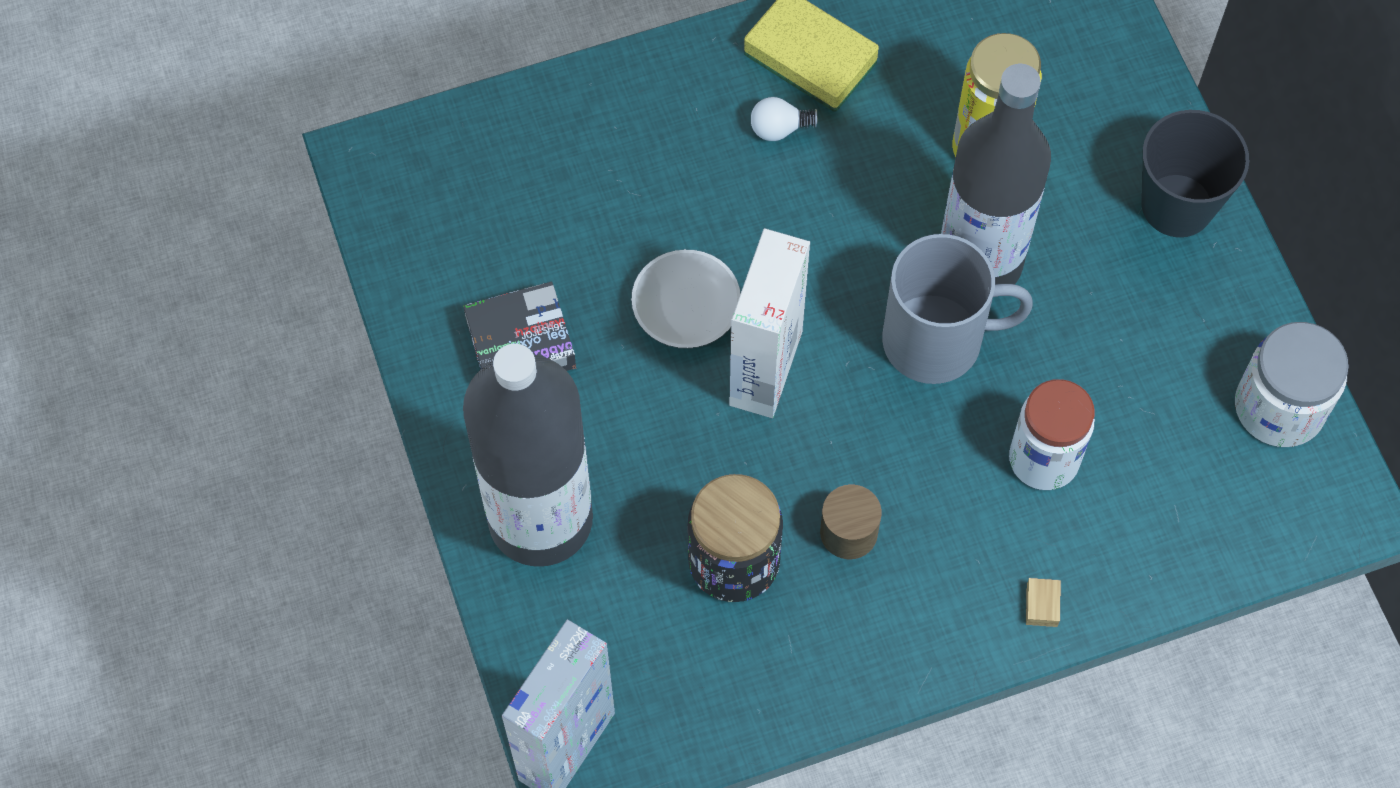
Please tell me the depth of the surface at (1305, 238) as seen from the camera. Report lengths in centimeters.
262
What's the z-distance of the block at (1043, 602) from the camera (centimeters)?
201
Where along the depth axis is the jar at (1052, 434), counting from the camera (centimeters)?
197
